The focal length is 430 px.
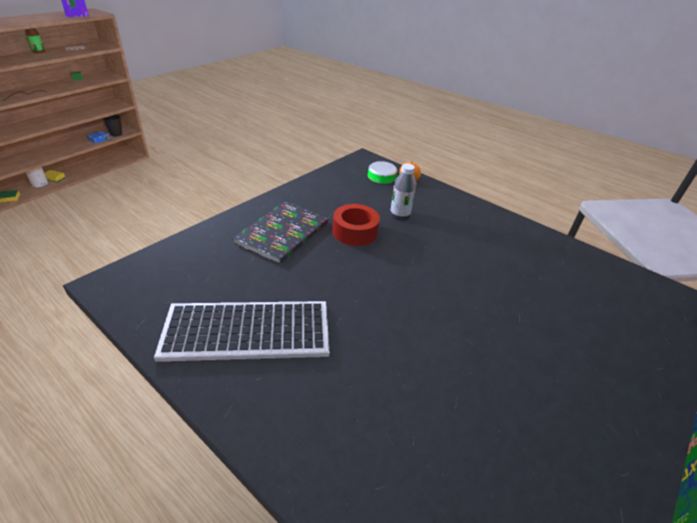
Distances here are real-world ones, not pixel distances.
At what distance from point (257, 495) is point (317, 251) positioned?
54.6 centimetres

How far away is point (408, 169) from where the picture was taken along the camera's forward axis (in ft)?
3.463

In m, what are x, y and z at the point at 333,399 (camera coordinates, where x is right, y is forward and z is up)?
(-0.025, 0.712, -0.229)

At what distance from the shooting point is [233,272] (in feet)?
3.074

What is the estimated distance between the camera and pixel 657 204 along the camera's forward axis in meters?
1.637

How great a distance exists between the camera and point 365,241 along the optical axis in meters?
1.038

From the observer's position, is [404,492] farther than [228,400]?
No

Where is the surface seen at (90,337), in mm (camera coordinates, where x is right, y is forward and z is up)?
(-928, 1543, -274)

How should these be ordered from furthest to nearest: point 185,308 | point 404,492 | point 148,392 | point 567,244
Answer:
point 148,392
point 567,244
point 185,308
point 404,492

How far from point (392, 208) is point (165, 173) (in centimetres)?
181.5

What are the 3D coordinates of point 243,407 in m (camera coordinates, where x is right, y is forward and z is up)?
(-0.169, 0.690, -0.234)

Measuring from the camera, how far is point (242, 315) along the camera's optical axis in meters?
0.822

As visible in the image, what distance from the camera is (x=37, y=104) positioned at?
7.168 ft

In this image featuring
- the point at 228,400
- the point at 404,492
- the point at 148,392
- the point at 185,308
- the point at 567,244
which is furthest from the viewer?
the point at 148,392

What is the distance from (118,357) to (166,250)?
727mm

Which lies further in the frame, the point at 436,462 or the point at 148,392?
the point at 148,392

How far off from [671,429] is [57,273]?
2.060 meters

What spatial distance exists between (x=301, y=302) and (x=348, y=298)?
0.100 m

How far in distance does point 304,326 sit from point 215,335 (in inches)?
6.34

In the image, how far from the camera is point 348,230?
1.014 meters

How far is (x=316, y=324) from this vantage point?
2.684ft

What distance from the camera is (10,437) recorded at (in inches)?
49.19
